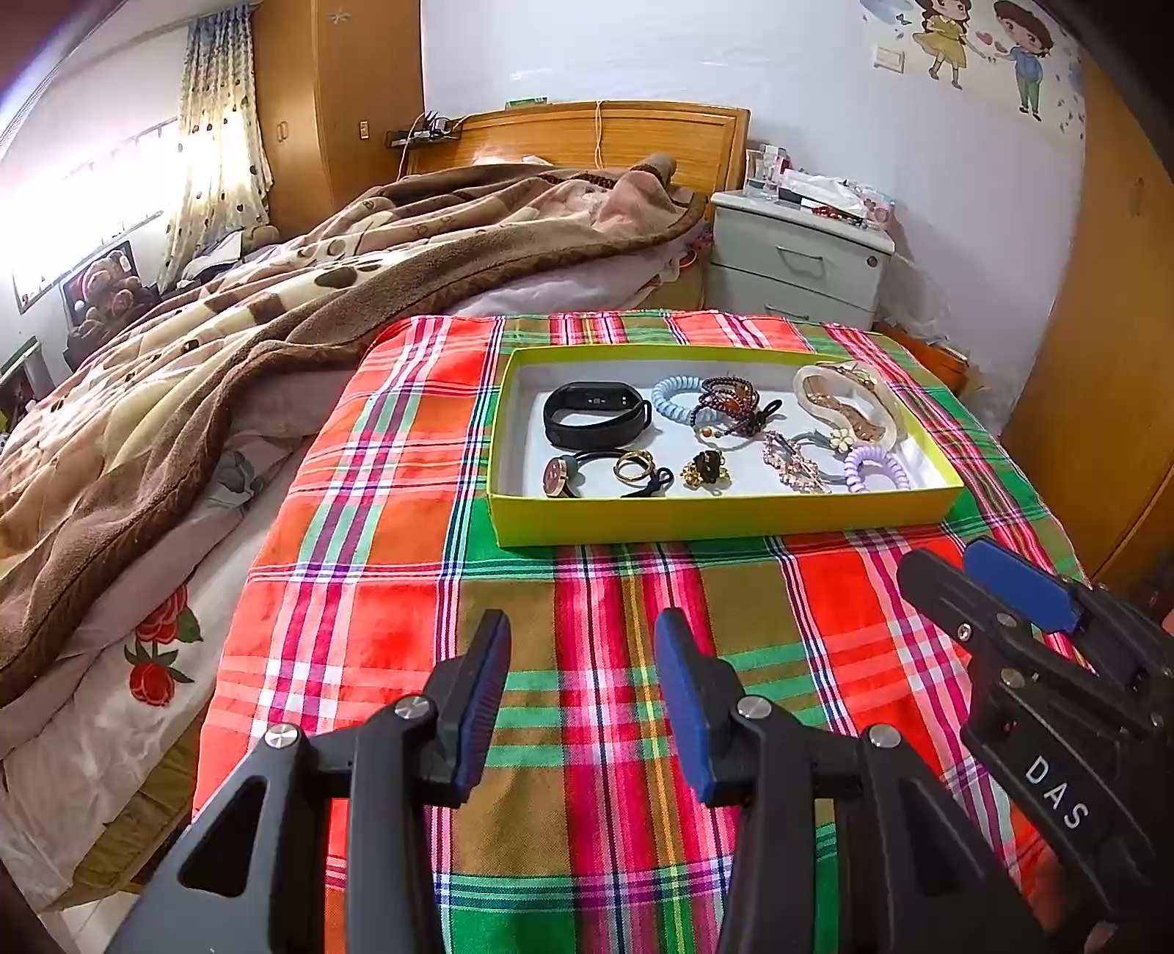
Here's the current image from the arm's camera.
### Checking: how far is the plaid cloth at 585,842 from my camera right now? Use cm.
It's roughly 12.4 cm from the lens.

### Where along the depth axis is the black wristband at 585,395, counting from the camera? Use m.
It's 0.284 m away.

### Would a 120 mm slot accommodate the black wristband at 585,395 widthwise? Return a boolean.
True

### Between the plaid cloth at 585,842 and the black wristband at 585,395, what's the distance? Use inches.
I'd say 9.7 in.

